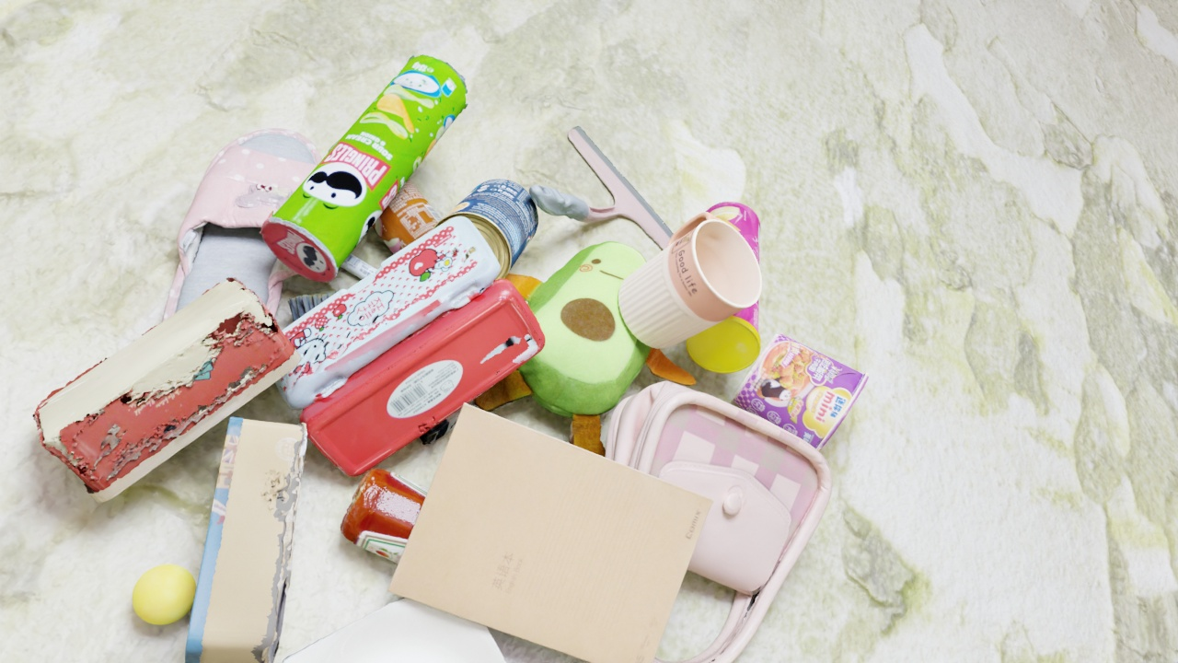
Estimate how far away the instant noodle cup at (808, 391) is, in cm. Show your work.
Edge pixels: (754, 364), (847, 414)
Actual size parallel to the image plane ≈ 10.5 cm
Size in pixels = √((847 − 754)² + (414 − 364)²) = 106 px
Focal length ≈ 840 px
Depth = focal length × actual size / size in pixels = 840 × 10.5 / 106 = 83.2 cm
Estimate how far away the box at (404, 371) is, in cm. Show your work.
Edge pixels: (301, 423), (510, 284)
Actual size parallel to the image plane ≈ 20.5 cm
Size in pixels = √((510 − 301)² + (423 − 284)²) = 251 px
Depth = focal length × actual size / size in pixels = 840 × 20.5 / 251 = 68.6 cm
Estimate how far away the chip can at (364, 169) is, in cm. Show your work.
Edge pixels: (457, 72), (285, 265)
Actual size parallel to the image plane ≈ 23.1 cm
Size in pixels = √((457 − 285)² + (265 − 72)²) = 259 px
Depth = focal length × actual size / size in pixels = 840 × 23.1 / 259 = 74.9 cm
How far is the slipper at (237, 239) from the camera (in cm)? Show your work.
Edge pixels: (306, 139), (163, 319)
Actual size parallel to the image plane ≈ 20.4 cm
Size in pixels = √((306 − 163)² + (319 − 139)²) = 230 px
Depth = focal length × actual size / size in pixels = 840 × 20.4 / 230 = 74.5 cm
